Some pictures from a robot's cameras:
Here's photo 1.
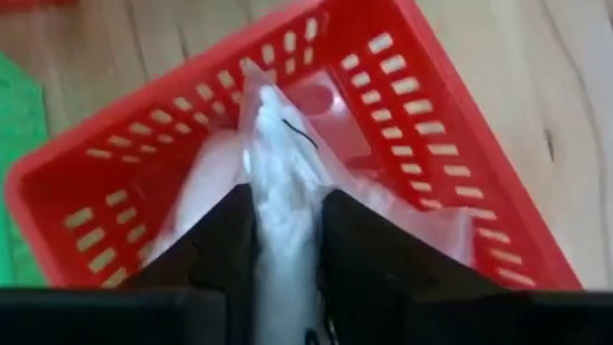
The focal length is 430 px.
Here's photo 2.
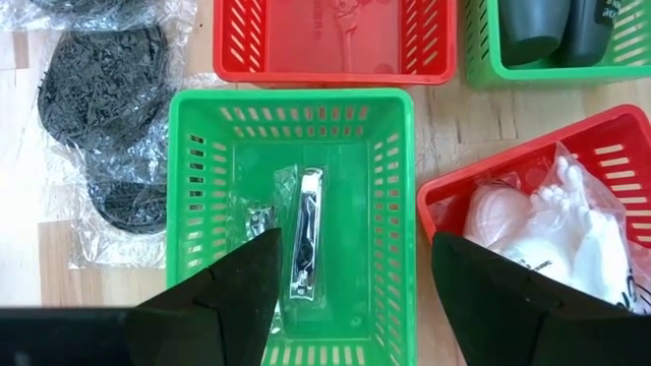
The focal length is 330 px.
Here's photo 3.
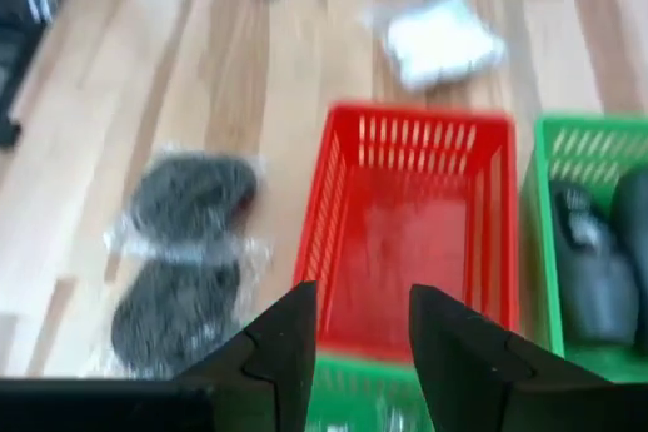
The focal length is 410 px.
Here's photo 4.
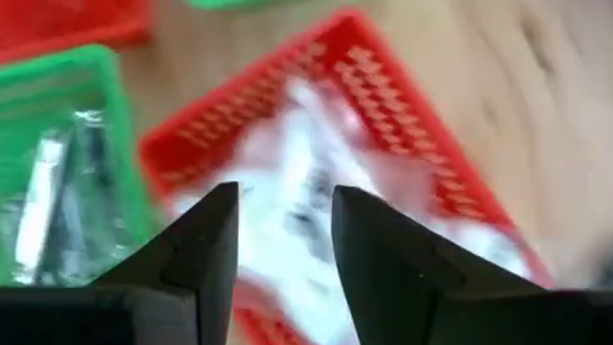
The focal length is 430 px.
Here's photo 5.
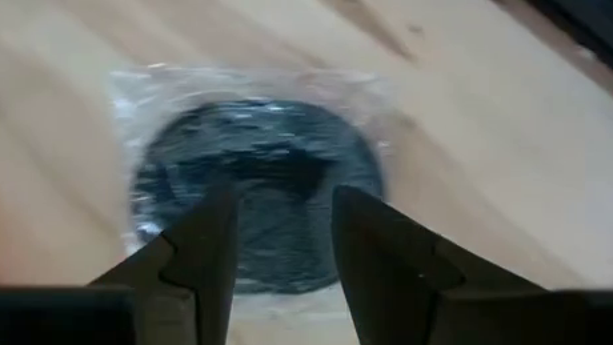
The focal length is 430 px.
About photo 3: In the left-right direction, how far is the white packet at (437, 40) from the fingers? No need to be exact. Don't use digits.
Right by eight centimetres.
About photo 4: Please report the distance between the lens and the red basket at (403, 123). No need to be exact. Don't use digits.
Nineteen centimetres.
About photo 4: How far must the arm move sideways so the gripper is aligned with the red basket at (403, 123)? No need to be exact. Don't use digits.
Right by six centimetres.
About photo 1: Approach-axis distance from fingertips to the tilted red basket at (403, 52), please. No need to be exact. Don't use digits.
Two centimetres.
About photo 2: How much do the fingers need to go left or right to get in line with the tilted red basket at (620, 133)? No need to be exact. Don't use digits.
Right by thirteen centimetres.
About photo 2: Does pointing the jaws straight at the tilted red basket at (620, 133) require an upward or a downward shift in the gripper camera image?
Up.
